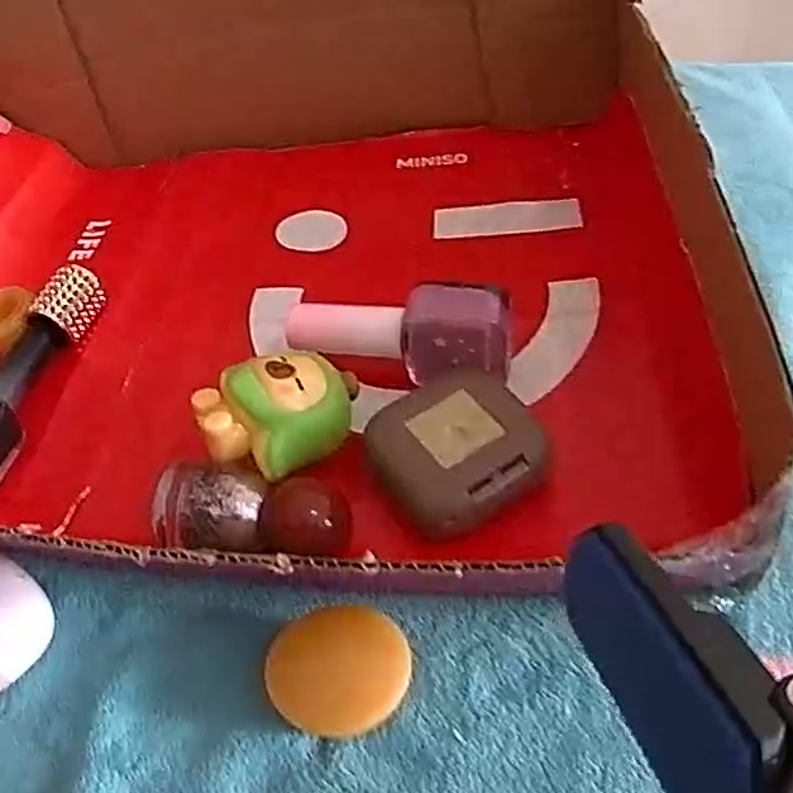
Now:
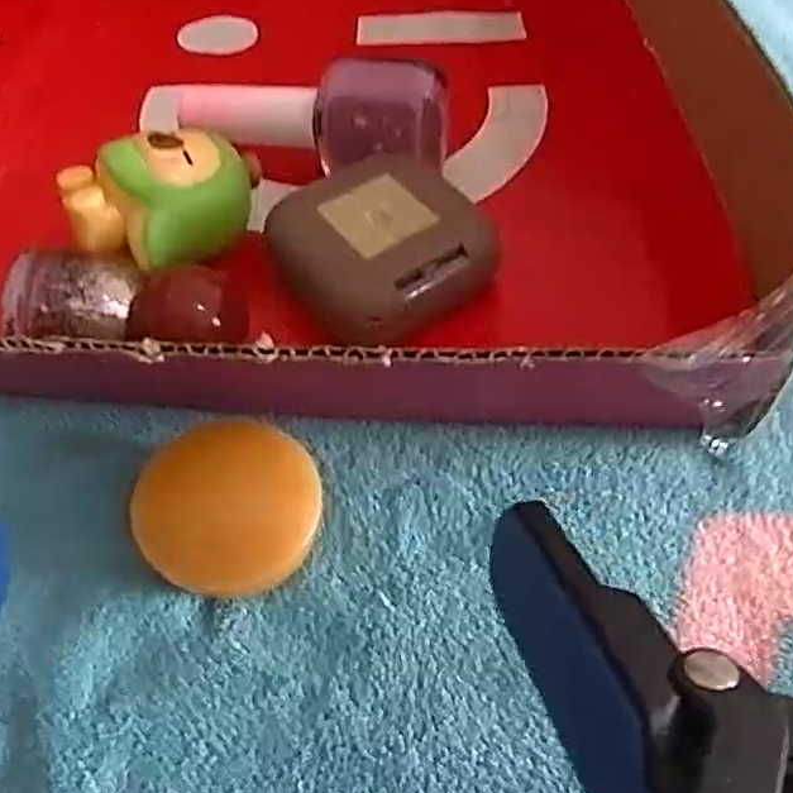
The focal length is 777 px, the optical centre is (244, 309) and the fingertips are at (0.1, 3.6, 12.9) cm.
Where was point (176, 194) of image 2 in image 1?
[292, 417]
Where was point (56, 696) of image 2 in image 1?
out of view
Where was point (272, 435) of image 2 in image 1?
[371, 614]
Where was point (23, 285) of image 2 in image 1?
[170, 496]
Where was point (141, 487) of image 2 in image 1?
[271, 658]
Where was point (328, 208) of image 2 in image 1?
[414, 423]
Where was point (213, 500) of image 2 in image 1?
[326, 666]
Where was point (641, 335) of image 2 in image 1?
[663, 528]
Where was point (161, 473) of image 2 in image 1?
[286, 648]
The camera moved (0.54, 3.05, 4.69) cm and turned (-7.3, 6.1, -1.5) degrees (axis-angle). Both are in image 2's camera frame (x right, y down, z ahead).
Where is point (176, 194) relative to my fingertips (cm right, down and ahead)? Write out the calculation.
Match in image 1: (292, 417)
Lens distortion: small
With the camera's turn undone = (292, 417) rotated by (7.3, -6.1, 1.5) degrees = (208, 317)
Disparity in y = 317 − 194 = 123 px
Pixels from centre = 317 − 309 = 8 px
Depth = (focal length × move down − pixels from centre × move ahead) ÷ disparity = (777 × 3.05 − 8 × 4.69) ÷ 123 = (2369.85 − 37.52) ÷ 123 = 2332.33 ÷ 123 = 19.0 cm
Right of the camera = (x − centre x) × depth ÷ focal length = (176 − 244) × 19.0 ÷ 777 = -1.7 cm
Down from the camera = (y − centre y) × depth ÷ focal length = (194 − 309) × 19.0 ÷ 777 = -2.8 cm
Offset = (right, down, depth) − fingertips = (-1.7, -2.8, 19.0) − (0.1, 3.6, 12.9) = (-1.8, -6.4, 6.1) cm
Would the fingertips close on that exact spot? no
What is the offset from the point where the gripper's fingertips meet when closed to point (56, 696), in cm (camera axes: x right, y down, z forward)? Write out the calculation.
Match in image 1: out of view, so can't triangulate
Depth by eye ≈ 13.9 cm
Right of the camera ≈ -3.8 cm
Down from the camera ≈ 7.8 cm
Offset = (right, down, depth) − fingertips = (-3.8, 7.8, 13.9) − (0.1, 3.6, 12.9) = (-3.9, 4.2, 1.0) cm
Would the fingertips close on that exact spot? no
